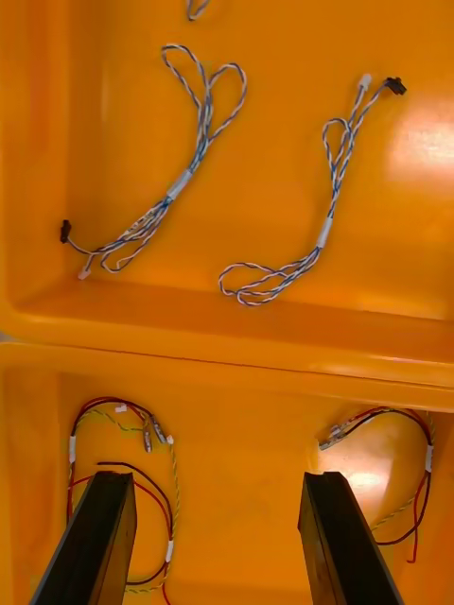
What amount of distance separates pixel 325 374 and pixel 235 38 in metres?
0.196

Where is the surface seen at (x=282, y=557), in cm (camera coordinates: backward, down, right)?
(-31.9, 22.1, 5.5)

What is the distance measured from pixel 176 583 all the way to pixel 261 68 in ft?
1.335

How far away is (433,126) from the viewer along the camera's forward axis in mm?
223

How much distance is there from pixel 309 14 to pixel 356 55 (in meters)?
0.034

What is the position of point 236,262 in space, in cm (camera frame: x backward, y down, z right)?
(-24.7, -2.6, 1.2)

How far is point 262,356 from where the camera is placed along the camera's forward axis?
198mm

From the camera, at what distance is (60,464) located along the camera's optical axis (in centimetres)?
29.0

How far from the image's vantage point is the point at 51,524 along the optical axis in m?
0.302

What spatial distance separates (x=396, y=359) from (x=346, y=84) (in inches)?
6.34

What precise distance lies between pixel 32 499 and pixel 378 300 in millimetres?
276

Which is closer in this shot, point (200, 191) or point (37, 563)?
point (200, 191)

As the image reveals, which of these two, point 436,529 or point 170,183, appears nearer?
point 170,183

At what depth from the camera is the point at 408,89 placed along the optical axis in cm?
21.8

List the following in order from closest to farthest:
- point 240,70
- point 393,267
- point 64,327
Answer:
point 64,327 → point 240,70 → point 393,267

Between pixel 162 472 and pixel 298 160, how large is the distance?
24.9 cm

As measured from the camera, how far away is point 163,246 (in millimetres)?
243

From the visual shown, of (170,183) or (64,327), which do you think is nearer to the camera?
(64,327)

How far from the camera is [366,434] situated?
285mm

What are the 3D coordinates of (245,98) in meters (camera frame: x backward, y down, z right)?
(-0.219, -0.120, 0.016)

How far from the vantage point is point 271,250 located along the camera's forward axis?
0.245 metres

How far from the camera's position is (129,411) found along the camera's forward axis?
27.7 cm

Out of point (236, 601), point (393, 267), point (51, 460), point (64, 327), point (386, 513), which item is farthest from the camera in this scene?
point (236, 601)
